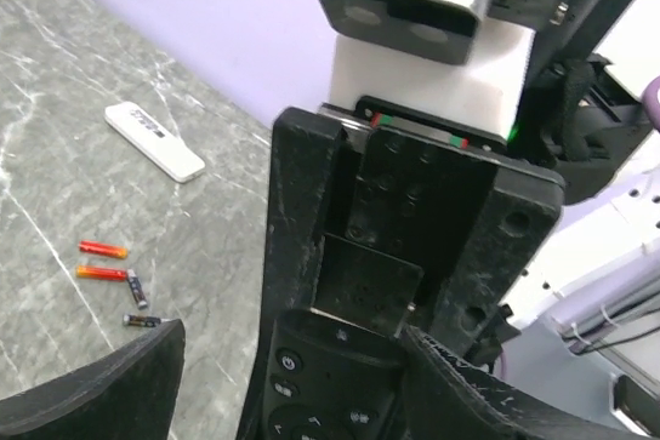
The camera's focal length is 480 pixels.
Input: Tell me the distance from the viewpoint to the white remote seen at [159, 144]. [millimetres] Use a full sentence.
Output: The white remote seen at [159, 144] lies at roughly 576mm from the camera.
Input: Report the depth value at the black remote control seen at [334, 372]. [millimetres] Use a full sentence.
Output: Seen from the camera, the black remote control seen at [334, 372] lies at a depth of 139mm.
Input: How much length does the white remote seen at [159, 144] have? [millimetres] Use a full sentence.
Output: The overall length of the white remote seen at [159, 144] works out to 133mm.
